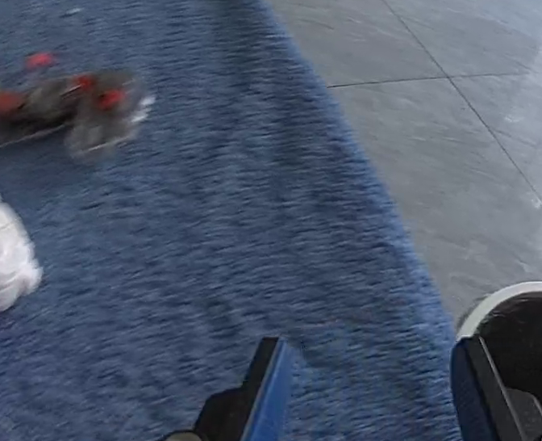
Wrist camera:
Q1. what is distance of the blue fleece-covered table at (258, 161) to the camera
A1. The camera is 25.5 cm from the blue fleece-covered table at (258, 161).

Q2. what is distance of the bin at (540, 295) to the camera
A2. The camera is 45.5 cm from the bin at (540, 295).

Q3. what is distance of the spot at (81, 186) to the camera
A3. The camera is 24.1 cm from the spot at (81, 186).

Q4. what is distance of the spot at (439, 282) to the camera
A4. The camera is 75.5 cm from the spot at (439, 282).

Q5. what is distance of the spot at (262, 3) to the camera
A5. The camera is 34.1 cm from the spot at (262, 3).

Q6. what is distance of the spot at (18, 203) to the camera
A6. The camera is 23.2 cm from the spot at (18, 203).

